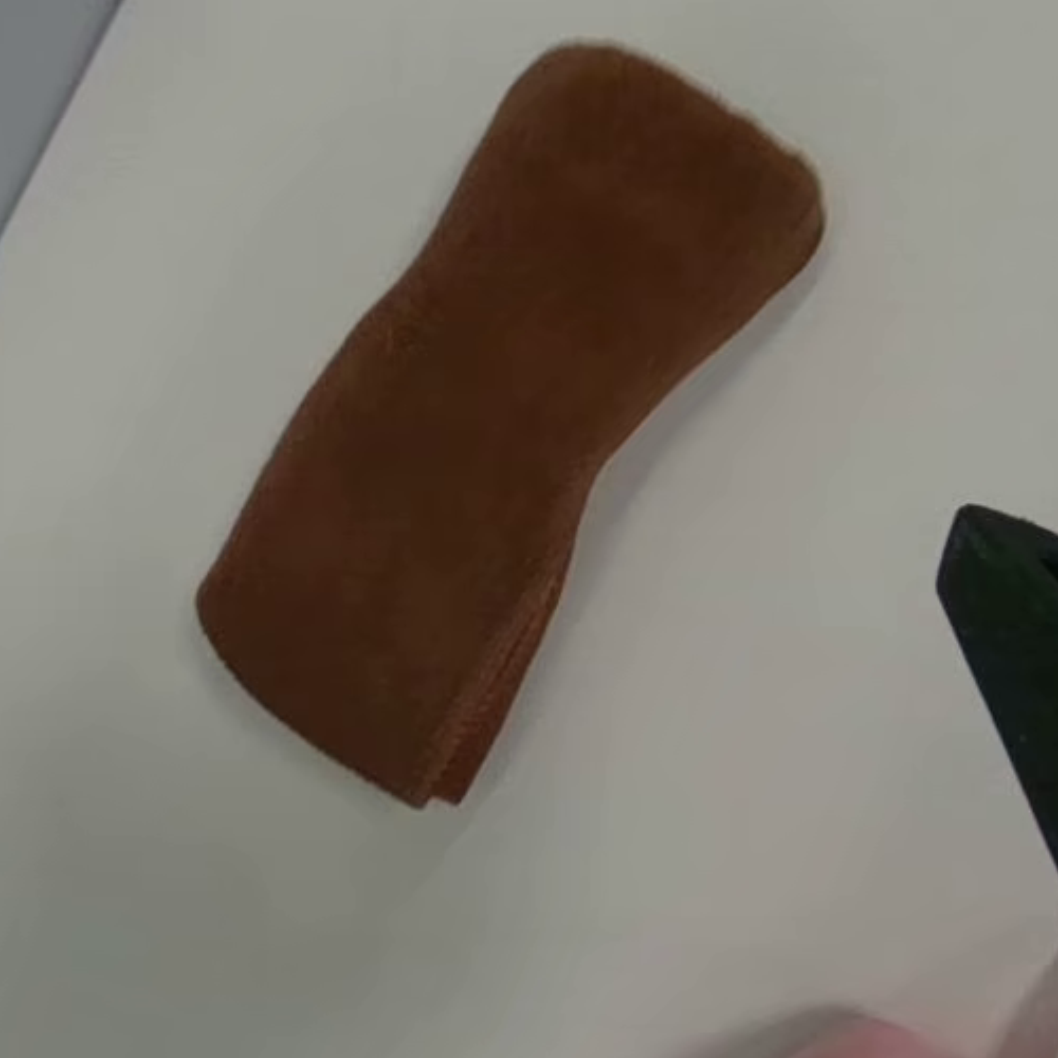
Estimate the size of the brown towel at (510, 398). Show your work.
True size ≈ 15.7 cm
Edge pixels: (297, 731), (706, 96)
Size in pixels = sqrt((706 - 297)^2 + (731 - 96)^2) = 755 px
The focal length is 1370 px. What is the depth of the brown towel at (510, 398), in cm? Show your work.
Depth = focal length * true size / size in pixels = 1370 * 15.7 / 755 = 28.5 cm
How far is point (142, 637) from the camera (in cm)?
38.5
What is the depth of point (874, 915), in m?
0.300
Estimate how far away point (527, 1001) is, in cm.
33.6
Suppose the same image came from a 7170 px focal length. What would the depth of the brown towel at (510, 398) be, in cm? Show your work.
Depth = focal length * true size / size in pixels = 7170 * 15.7 / 755 = 149.1 cm
